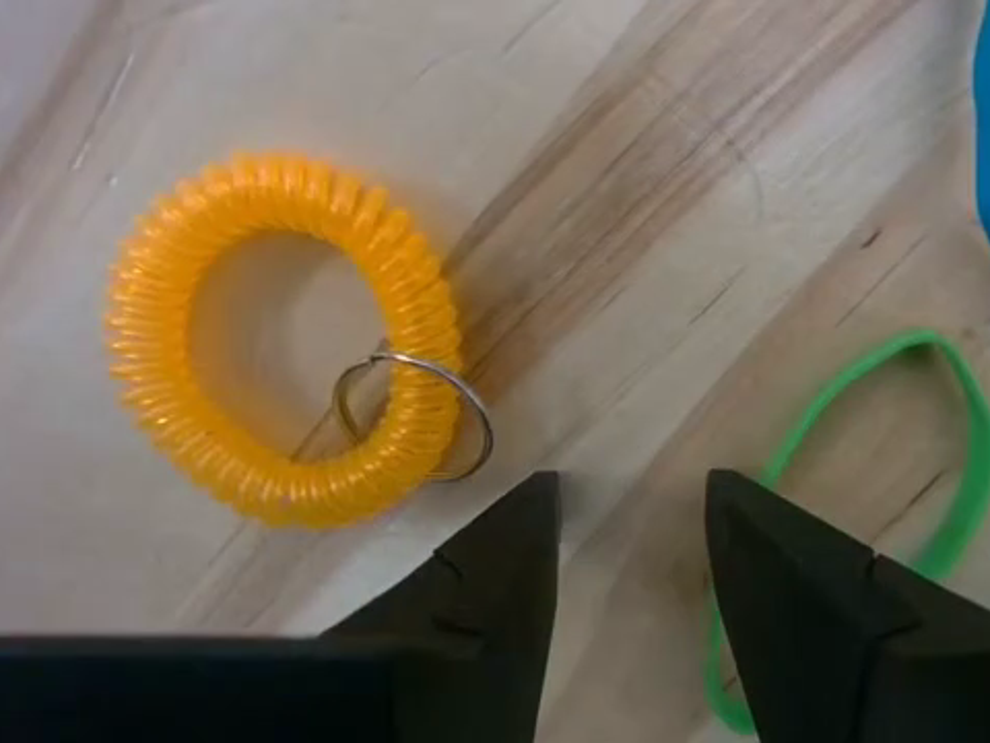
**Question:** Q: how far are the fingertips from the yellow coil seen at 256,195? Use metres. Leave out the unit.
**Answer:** 0.072

